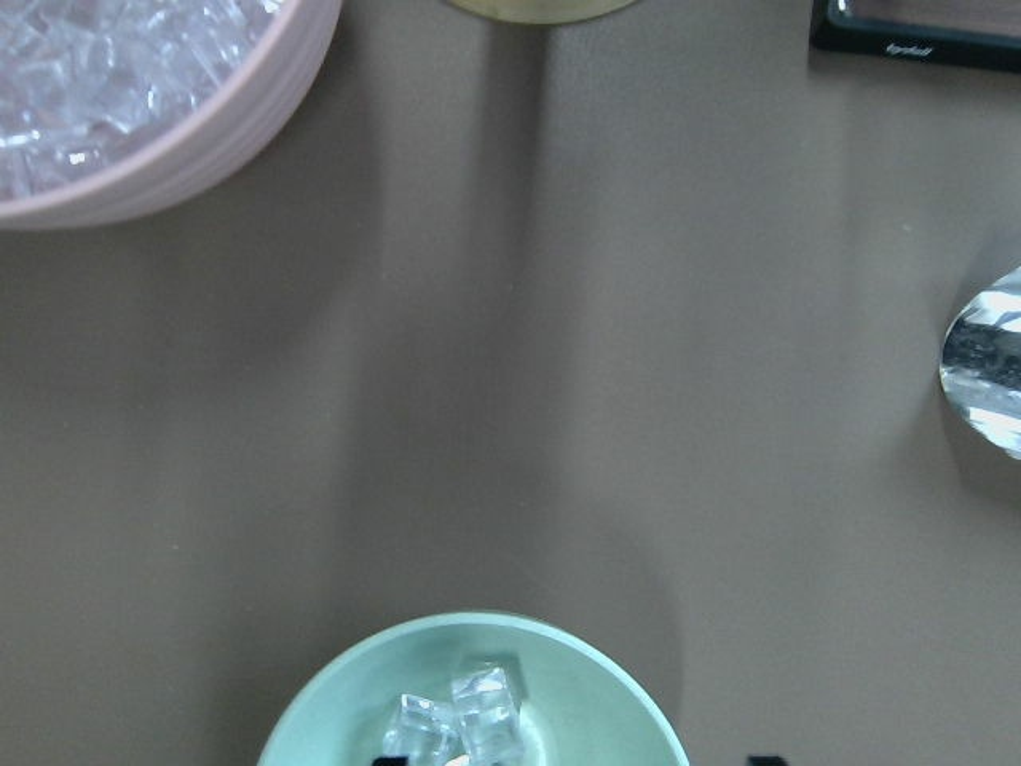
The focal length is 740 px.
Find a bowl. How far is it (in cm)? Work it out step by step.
Location: (257, 99)
Endpoints: (59, 227), (331, 37)
Size in pixels = √((331 − 59)² + (227 − 37)²) = 332 px
Real size ≈ 9.8 cm
Distance from the camera = focal length × real size ÷ size in pixels = 740 × 9.8 ÷ 332 = 21.8 cm
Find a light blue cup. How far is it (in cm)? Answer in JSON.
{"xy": [586, 714], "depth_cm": 25.8}
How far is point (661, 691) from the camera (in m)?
0.274
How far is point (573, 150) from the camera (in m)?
0.284
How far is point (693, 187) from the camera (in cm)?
28.2
